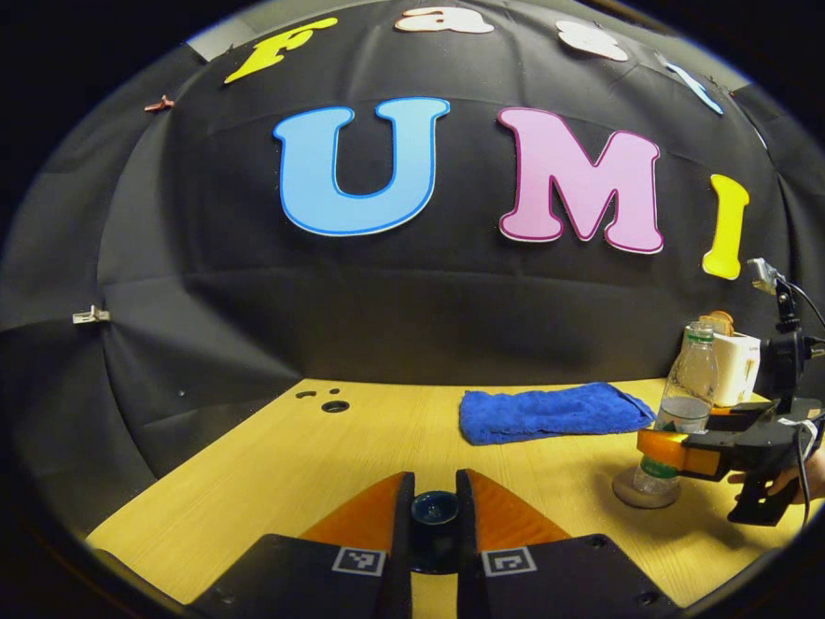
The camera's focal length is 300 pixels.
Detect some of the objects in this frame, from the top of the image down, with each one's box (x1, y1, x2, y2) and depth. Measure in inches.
1. blue letter U: [273, 97, 450, 236]; 18.0 in
2. pink letter M: [497, 107, 664, 254]; 15.9 in
3. blue towel: [460, 383, 655, 445]; 18.1 in

